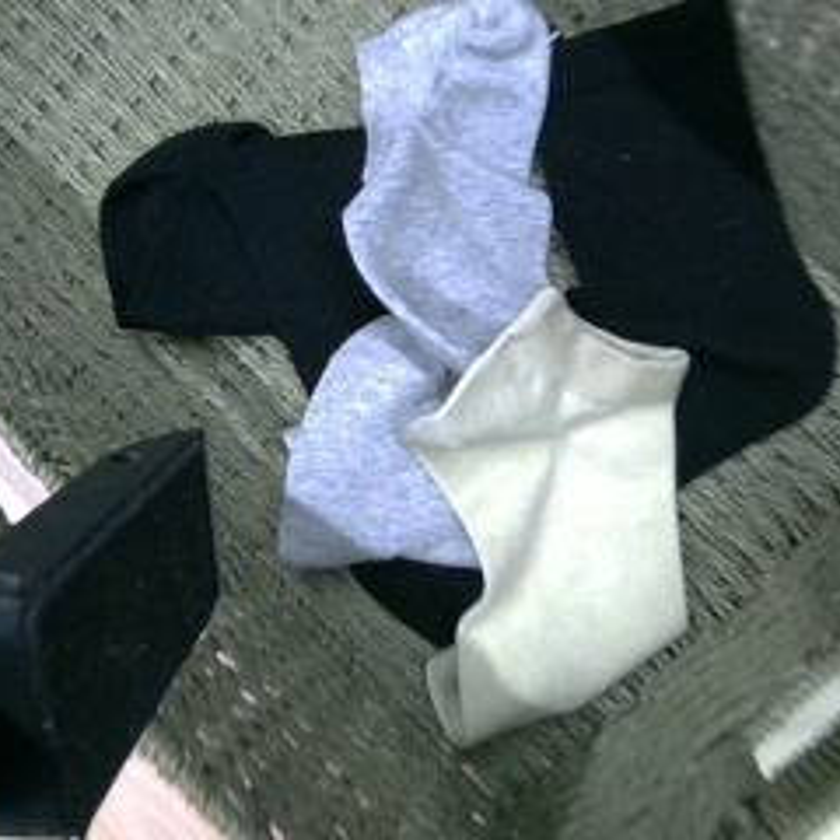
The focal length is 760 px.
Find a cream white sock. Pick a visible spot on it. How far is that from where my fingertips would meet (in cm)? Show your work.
Where the fingertips would meet: at (534, 464), depth ≈ 11.2 cm
Cream white sock: at (544, 446), depth ≈ 24.5 cm
Forward = object depth − fingertip depth = 24.5 − 11.2 = 13.3 cm
Right of the fingertips ≈ 1.4 cm
Down from the fingertips ≈ 0.2 cm
Straight-line distance = √(forward² + right² + down²) = √(13.3² + 1.4² + 0.2²) = 13.4 cm
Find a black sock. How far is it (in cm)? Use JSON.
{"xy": [670, 222], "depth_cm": 25.3}
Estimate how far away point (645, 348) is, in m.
0.245
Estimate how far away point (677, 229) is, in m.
0.253
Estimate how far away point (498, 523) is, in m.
0.244
